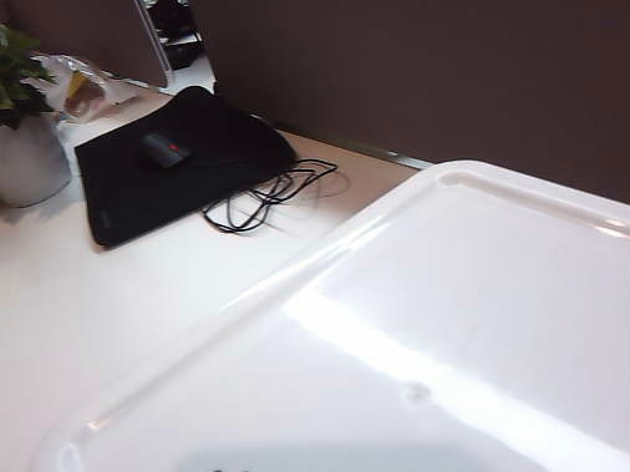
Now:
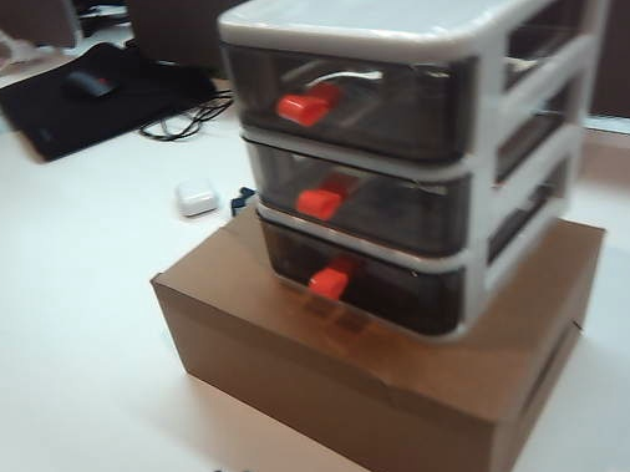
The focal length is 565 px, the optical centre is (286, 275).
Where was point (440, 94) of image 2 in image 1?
out of view
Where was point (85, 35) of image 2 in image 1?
[182, 67]
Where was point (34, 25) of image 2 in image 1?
[127, 63]
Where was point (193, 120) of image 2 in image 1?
[263, 202]
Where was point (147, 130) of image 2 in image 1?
[210, 214]
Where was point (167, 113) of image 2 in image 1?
[236, 191]
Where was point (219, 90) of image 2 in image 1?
[301, 158]
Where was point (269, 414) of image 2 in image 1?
out of view
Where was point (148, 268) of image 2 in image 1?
[163, 449]
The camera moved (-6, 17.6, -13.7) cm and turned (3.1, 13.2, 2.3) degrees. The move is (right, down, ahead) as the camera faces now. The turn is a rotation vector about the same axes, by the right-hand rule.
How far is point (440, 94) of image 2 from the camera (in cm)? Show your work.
Same point in image 1: out of view, so can't triangulate
Estimated depth ~ 21.3 cm
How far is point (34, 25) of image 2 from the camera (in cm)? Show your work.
Same point in image 1: (127, 63)
Lens distortion: small
With the camera's turn undone = (127, 63) rotated by (-3.1, -13.2, -2.3) degrees = (-30, 88)
Parallax in x = -30 - 34 = -64 px
Pixels from centre = -30 - 286 = -316 px
Depth = (focal length * move right - pixels from centre * move ahead) / parallax = (565 * (-6) - (-316) * (-13.7)) / (-64) = (-3390 - 4329.2) / (-64) = -7719.2 / (-64) = 120.6 cm
